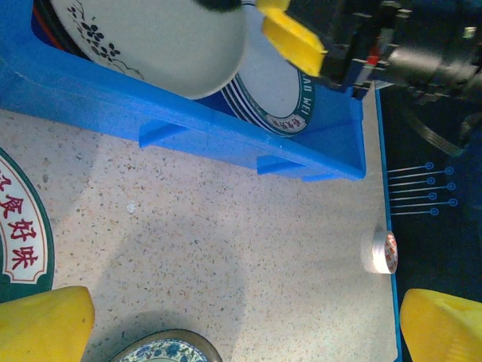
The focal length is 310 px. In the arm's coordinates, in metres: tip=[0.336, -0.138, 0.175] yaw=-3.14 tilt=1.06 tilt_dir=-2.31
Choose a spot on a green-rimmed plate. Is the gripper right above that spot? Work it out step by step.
Green-rimmed plate: pixel (174, 355)
Spot straight below the gripper: (50, 280)
Gap right in the image ≈ 0.098 m
Gap up in the image ≈ -0.062 m
Image right, in the arm's axes = (cos(yaw), sin(yaw)) = (cos(-3.14), sin(-3.14)) = (-1.000, -0.002)
Image up, in the arm's axes = (-sin(yaw), cos(yaw)) = (0.002, -1.000)
Move = gap right × image right + gap up × image up = 0.098 × (-1.000, -0.002) + (-0.062) × (0.002, -1.000) = (-0.098, 0.062) m
Target = tip + move = (0.336, -0.138) + (-0.098, 0.062) = (0.238, -0.076) m
Length of the move = √((-0.098)² + 0.062²) = 0.116 m
Lined up (within 0.02 m)? 0.116 ≥ 0.02, so no
